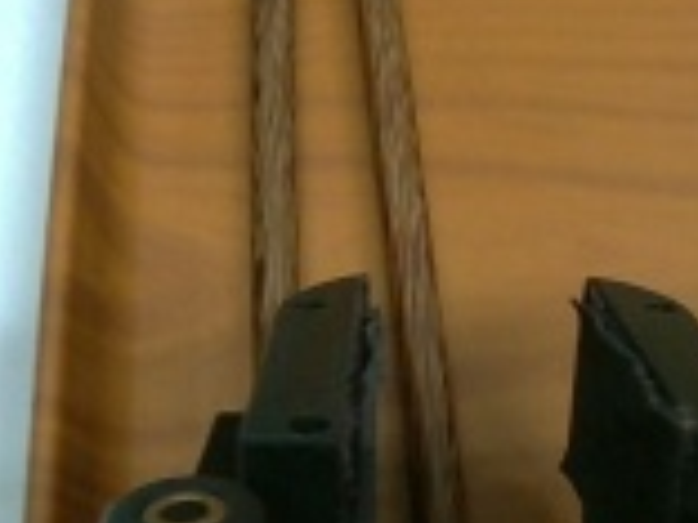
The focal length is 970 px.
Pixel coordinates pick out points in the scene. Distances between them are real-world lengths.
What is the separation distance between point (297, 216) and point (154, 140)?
0.93 inches

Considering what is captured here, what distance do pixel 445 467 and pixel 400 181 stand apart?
4.3cm

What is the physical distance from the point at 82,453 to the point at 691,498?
2.80 inches

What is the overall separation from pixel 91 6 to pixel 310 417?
0.09m

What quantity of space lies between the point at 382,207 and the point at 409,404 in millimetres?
29

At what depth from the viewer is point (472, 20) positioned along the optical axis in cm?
15.5

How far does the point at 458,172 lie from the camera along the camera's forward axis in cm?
13.9

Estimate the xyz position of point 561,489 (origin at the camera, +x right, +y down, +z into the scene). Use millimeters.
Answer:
(26, 28, 116)

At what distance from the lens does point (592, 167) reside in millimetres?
140

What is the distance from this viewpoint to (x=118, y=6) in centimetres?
15.0

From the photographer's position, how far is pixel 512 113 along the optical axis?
0.14 meters

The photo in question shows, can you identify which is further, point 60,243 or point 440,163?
point 440,163

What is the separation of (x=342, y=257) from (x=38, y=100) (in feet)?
0.17

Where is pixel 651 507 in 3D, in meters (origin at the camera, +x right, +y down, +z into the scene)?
(0.023, 0.019, 0.073)

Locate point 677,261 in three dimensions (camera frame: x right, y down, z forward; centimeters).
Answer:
(4.5, 0.0, 13.3)

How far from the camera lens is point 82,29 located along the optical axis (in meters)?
0.14

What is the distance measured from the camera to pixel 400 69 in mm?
148

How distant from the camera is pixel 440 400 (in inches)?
4.74

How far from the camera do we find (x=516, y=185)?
13.8 cm

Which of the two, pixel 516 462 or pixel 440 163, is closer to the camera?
pixel 516 462
